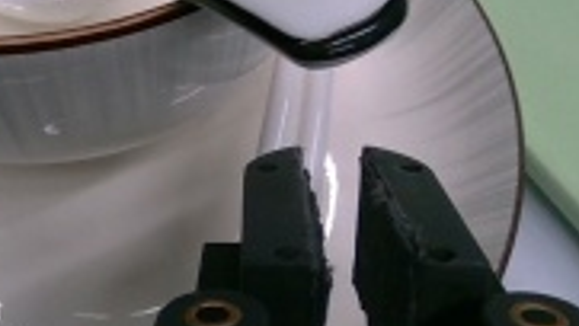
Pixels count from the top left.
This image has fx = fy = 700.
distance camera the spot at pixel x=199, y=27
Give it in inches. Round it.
4 inches
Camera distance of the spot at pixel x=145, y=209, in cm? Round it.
16 centimetres
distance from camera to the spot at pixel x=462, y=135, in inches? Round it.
6 inches
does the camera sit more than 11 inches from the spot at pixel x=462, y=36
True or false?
False
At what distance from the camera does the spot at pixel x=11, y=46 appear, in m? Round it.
0.09 metres
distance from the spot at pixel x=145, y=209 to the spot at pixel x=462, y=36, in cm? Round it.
9 centimetres
